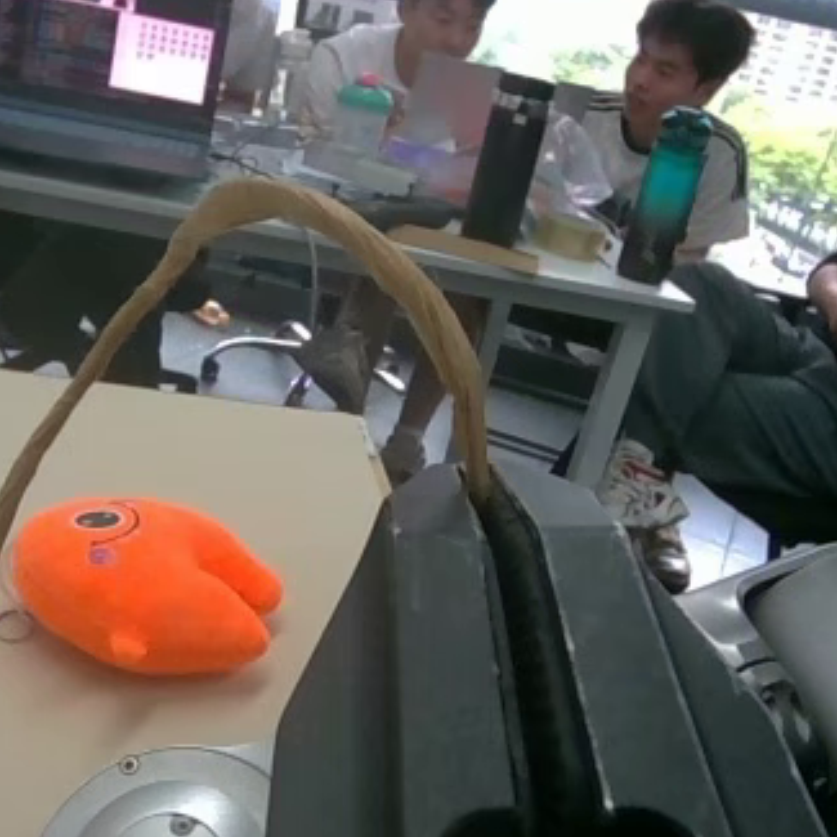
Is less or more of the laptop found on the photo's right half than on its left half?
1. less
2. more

1. less

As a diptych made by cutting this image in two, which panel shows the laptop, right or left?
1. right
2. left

2. left

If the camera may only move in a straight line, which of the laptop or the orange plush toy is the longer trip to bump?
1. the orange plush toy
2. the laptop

2. the laptop

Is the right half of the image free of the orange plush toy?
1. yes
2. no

1. yes

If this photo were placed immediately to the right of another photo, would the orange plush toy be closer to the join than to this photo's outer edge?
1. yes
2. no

1. yes

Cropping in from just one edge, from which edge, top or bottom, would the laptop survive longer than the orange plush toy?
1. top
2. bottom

2. bottom

